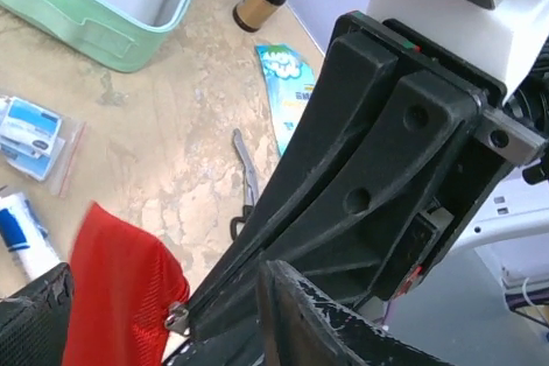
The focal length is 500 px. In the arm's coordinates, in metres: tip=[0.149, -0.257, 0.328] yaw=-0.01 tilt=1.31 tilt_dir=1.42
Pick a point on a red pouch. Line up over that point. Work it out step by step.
Red pouch: pixel (129, 281)
Where the gripper would land: (131, 296)
Gap right in the picture ≈ -0.001 m
Gap up in the picture ≈ 0.006 m
Picture right, in the arm's axes = (cos(yaw), sin(yaw)) = (cos(-0.01), sin(-0.01)) = (1.000, -0.010)
Picture up, in the arm's axes = (-sin(yaw), cos(yaw)) = (0.010, 1.000)
Move = gap right · picture right + gap up · picture up = -0.001 · (1.000, -0.010) + 0.006 · (0.010, 1.000) = (-0.001, 0.006) m
New position = tip + move = (0.149, -0.257) + (-0.001, 0.006) = (0.148, -0.251) m
Length of the move = √((-0.001)² + 0.006²) = 0.006 m
Already lined up (within 0.02 m)? 0.006 < 0.02, so yes
